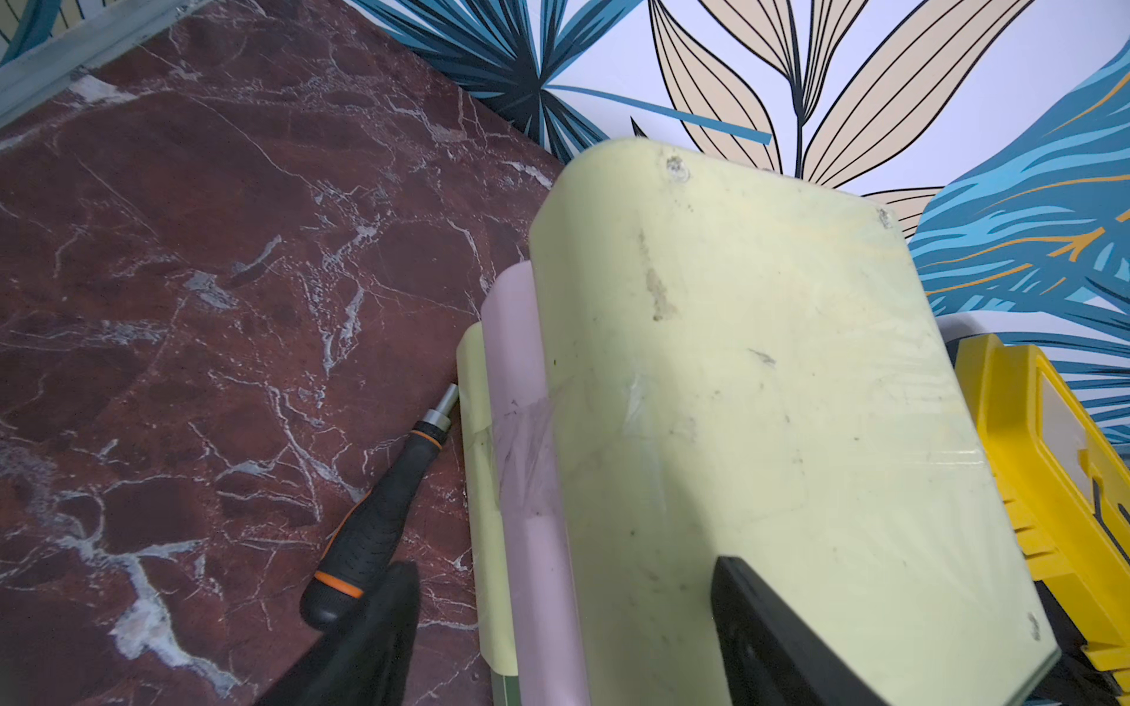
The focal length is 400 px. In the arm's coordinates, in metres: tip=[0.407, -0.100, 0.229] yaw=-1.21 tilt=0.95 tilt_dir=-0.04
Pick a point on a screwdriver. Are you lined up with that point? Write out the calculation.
Screwdriver: at (366, 538)
Going straight down, the gripper lands at: (415, 541)
Error right in the image ≈ -0.032 m
Error up in the image ≈ 0.003 m
Image right, in the arm's axes = (cos(yaw), sin(yaw)) = (cos(-1.21), sin(-1.21)) = (0.353, -0.936)
Image up, in the arm's axes = (-sin(yaw), cos(yaw)) = (0.936, 0.353)
Move = error right * image right + error up * image up = -0.032 * (0.353, -0.936) + 0.003 * (0.936, 0.353) = (-0.008, 0.031) m
New position = tip + move = (0.407, -0.100) + (-0.008, 0.031) = (0.399, -0.069) m
Distance to move = sqrt((-0.008)^2 + 0.031^2) = 0.032 m
Lined up (within 0.02 m)? 0.032 >= 0.02, so no
